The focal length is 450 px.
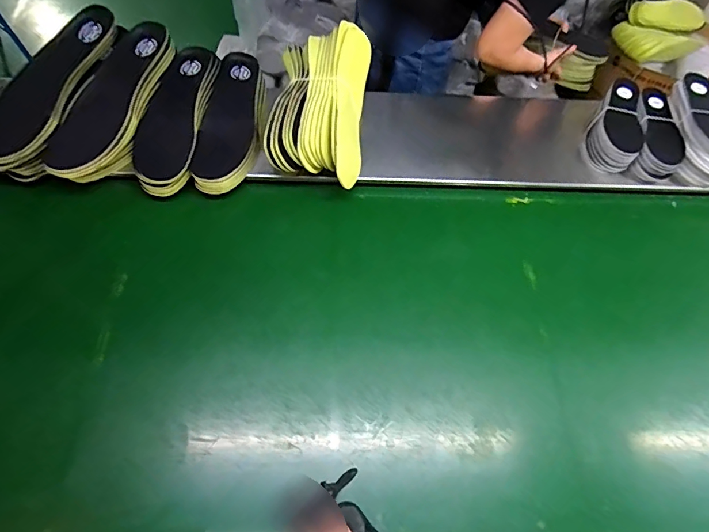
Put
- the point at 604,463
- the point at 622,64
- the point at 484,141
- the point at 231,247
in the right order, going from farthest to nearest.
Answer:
1. the point at 622,64
2. the point at 484,141
3. the point at 231,247
4. the point at 604,463

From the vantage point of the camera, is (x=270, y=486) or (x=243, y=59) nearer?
(x=270, y=486)

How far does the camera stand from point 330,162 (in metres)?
0.751

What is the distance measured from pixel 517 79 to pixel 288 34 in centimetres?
80.0

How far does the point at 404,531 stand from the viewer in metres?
0.550

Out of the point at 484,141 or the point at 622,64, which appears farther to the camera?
the point at 622,64

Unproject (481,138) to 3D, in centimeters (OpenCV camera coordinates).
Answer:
(30.3, -30.4, 108.2)

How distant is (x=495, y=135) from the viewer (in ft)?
3.583

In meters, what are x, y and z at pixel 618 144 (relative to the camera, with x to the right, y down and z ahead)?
(0.489, -0.226, 0.849)

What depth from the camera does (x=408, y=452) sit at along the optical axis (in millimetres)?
600

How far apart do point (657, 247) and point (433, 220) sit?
16.21 inches

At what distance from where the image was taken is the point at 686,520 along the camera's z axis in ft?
1.905

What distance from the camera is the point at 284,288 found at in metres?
0.729

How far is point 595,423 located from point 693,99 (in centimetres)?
63.3

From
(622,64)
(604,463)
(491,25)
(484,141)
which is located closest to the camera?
(604,463)

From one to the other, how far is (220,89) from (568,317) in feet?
2.344

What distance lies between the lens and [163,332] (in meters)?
0.670

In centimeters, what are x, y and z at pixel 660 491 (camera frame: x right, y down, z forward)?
(40.1, 29.5, 60.2)

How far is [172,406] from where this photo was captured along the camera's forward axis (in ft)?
1.999

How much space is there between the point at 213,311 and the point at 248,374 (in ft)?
0.400

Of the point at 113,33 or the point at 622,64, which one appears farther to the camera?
the point at 622,64

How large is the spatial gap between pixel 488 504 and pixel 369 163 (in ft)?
2.555

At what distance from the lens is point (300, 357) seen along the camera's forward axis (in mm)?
648
